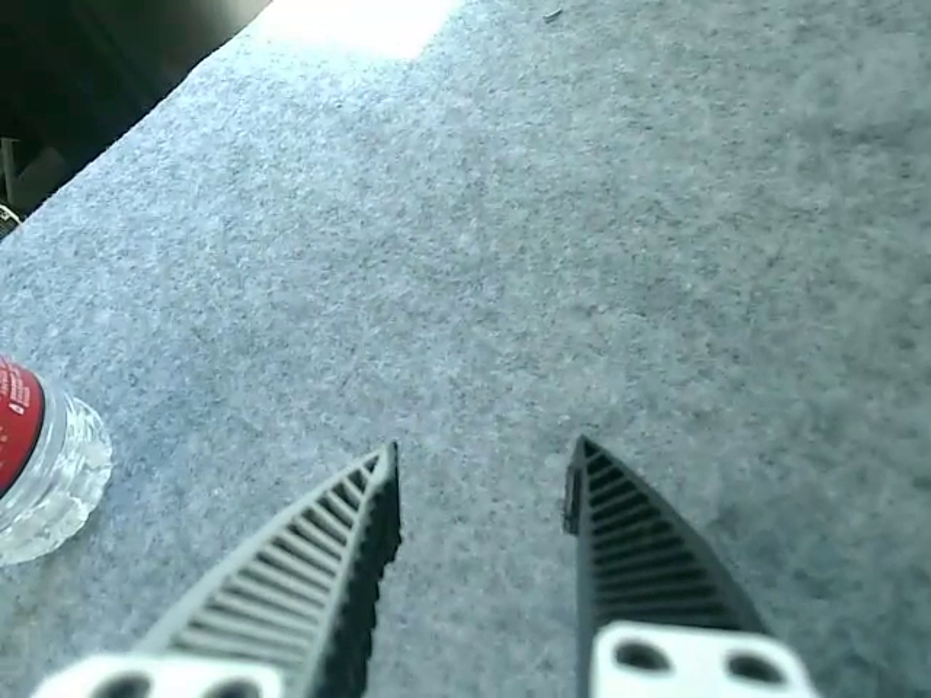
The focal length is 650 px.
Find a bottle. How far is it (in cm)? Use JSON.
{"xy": [35, 451], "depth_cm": 20.3}
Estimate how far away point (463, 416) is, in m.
0.204
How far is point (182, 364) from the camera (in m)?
0.253
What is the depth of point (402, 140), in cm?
28.4
